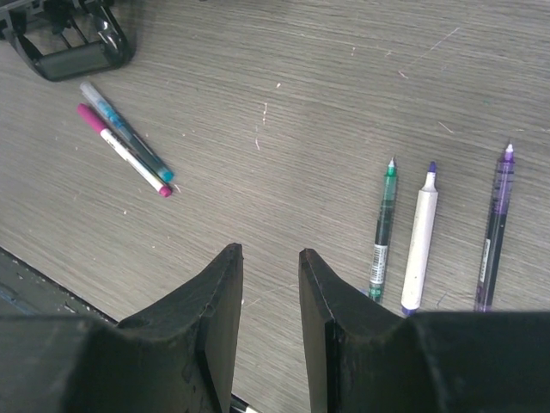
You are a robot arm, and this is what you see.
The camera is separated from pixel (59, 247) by 44.5 centimeters.
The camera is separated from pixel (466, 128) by 24.7 centimeters.
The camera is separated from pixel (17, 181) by 46.3 centimeters.
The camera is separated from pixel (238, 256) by 13.4 centimeters.
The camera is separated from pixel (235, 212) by 33.4 centimeters.
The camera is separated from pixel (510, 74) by 23.3 centimeters.
